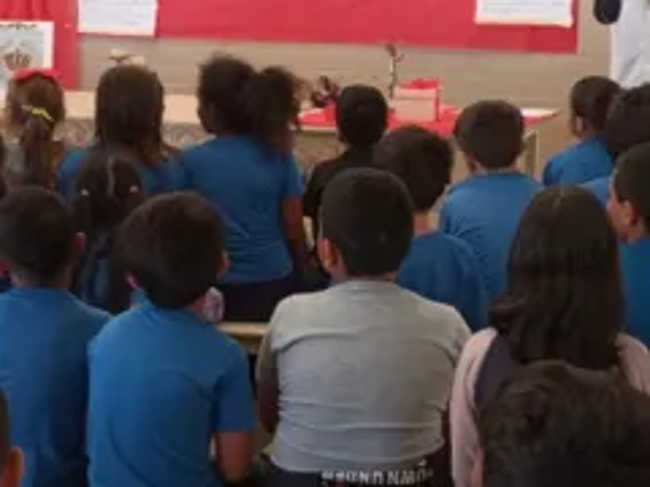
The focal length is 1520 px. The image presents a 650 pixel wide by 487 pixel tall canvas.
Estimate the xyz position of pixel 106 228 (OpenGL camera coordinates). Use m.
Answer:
(-0.46, 0.03, -3.23)

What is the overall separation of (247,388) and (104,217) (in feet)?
3.22

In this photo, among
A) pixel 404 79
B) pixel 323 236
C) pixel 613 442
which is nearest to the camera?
pixel 613 442

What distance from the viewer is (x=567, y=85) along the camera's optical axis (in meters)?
6.45

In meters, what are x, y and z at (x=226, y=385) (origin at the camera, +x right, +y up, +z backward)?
(-0.15, -0.22, -2.32)

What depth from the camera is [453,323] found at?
7.91 feet

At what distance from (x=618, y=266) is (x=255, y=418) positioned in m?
0.60

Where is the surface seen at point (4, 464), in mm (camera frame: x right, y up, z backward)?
(-333, -228, -1582)

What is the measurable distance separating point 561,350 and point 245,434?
0.51 m

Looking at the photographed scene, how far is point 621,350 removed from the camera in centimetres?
224

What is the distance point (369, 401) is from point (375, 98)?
1515 millimetres

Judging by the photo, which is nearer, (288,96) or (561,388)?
(561,388)

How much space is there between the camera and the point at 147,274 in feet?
7.62

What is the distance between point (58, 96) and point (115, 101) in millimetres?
851

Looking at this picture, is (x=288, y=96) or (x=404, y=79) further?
(x=404, y=79)

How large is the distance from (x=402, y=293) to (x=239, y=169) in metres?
1.18

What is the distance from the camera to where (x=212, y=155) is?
138 inches

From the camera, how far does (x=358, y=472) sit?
234 centimetres

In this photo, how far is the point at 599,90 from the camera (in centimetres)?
391

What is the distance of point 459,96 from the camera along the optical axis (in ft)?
21.6

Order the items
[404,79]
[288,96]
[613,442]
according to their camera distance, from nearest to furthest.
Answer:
[613,442] → [288,96] → [404,79]

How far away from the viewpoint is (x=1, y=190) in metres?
3.22
